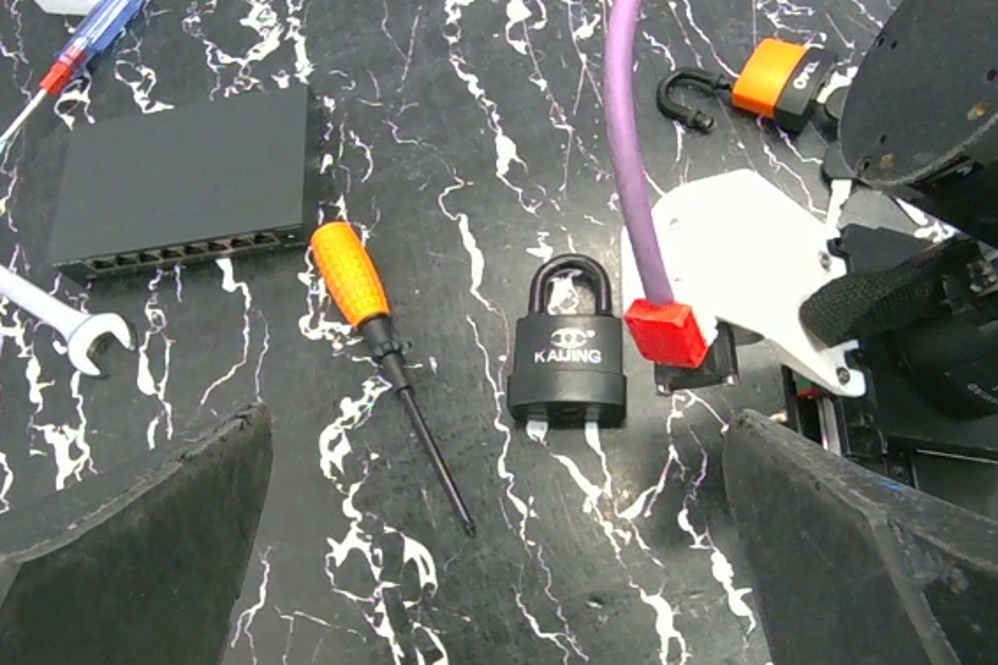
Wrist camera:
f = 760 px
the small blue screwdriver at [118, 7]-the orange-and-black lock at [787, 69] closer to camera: The orange-and-black lock.
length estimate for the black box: 16.0 cm.
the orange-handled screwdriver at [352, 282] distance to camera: 40.0 cm.
